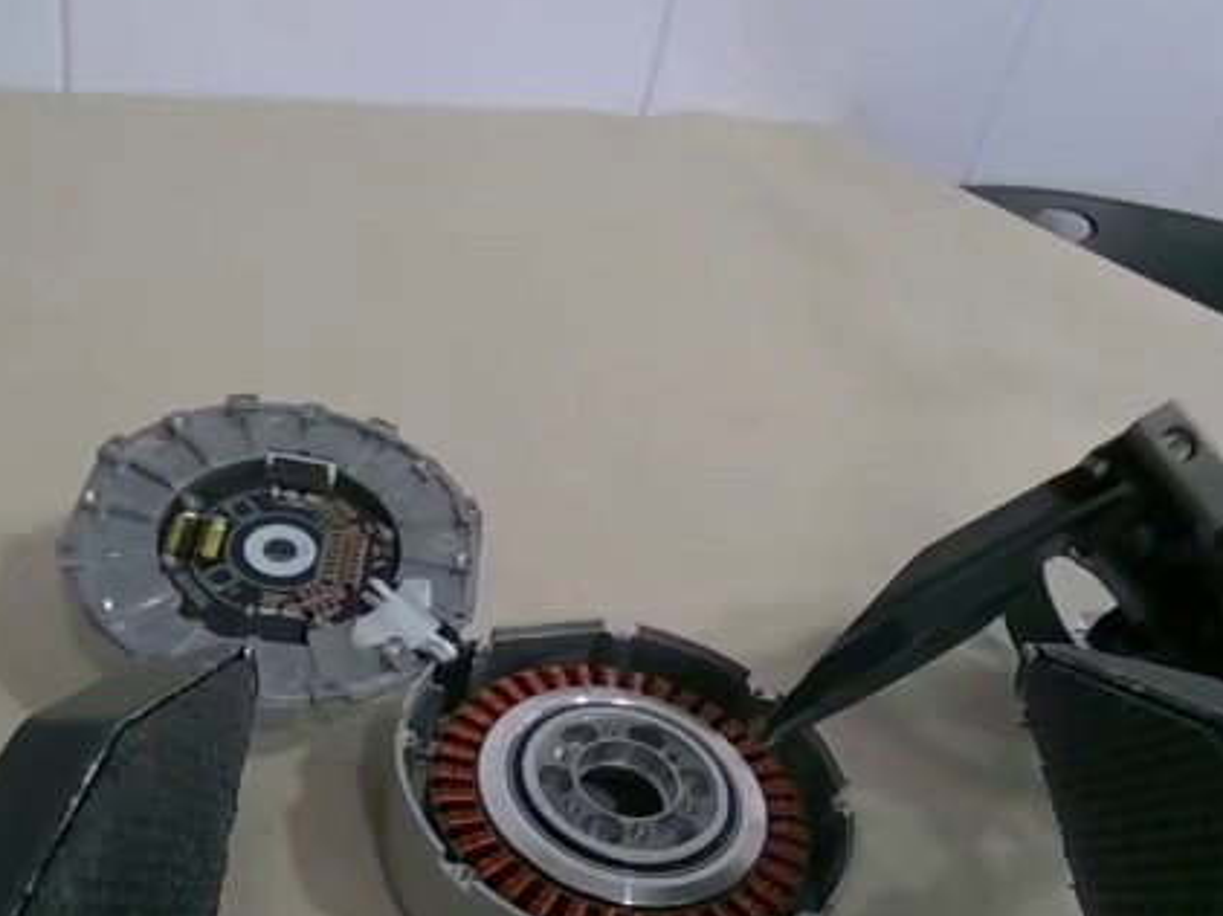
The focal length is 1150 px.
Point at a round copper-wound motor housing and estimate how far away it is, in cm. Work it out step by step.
Location: (610, 856)
Edges: (402, 798), (845, 868)
Size in the image = sqrt((845 - 402)^2 + (868 - 798)^2) = 448 px
Physical size: about 8.3 cm
Distance from the camera = focal length * physical size / size in the image = 1150 * 8.3 / 448 = 21.3 cm
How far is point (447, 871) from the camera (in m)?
0.20
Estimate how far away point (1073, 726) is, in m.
0.10
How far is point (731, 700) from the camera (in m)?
0.23
